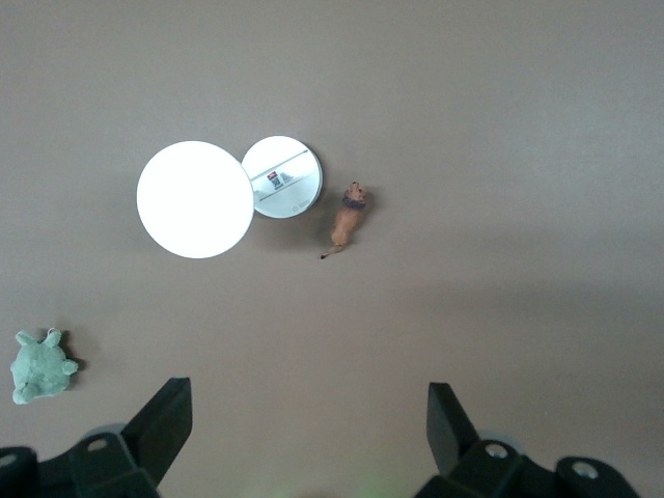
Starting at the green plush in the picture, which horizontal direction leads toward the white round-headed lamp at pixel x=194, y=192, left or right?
right
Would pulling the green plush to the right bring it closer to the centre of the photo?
yes
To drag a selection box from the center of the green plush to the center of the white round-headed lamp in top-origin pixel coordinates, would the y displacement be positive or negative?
negative
